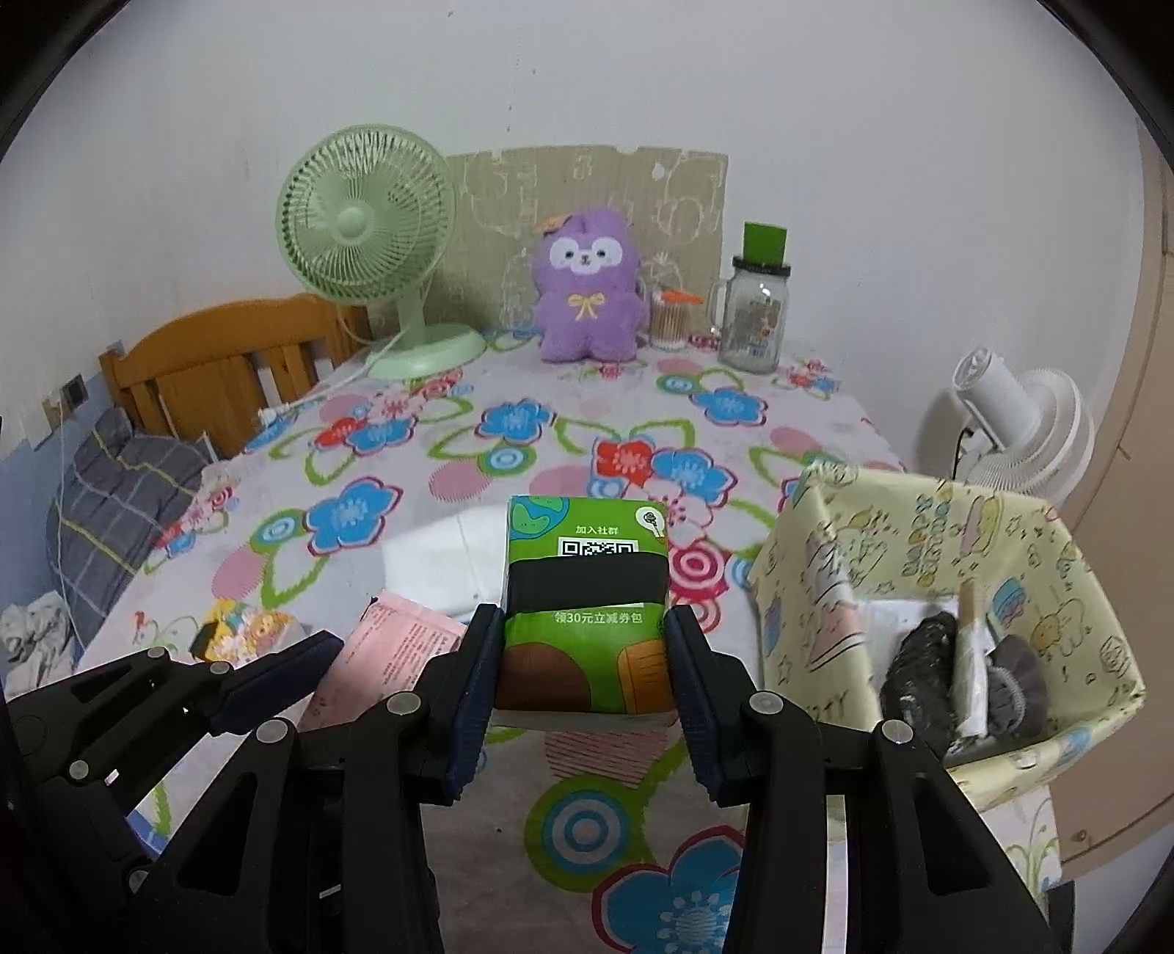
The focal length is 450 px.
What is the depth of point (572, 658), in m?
0.11
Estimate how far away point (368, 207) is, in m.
0.35
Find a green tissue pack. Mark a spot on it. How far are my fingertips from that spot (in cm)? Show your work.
Where the fingertips would meet: at (587, 627), depth ~ 12.9 cm
Green tissue pack: at (588, 610), depth ~ 11.7 cm
Ahead = object depth - fingertip depth = 11.7 - 12.9 = -1.2 cm
Right of the fingertips ~ 0.0 cm
Down from the fingertips ~ -0.8 cm
Straight-line distance = sqrt(ahead**2 + right**2 + down**2) = sqrt((-1.2)**2 + 0.0**2 + (-0.8)**2) = 1.4 cm
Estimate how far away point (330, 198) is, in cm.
34.1
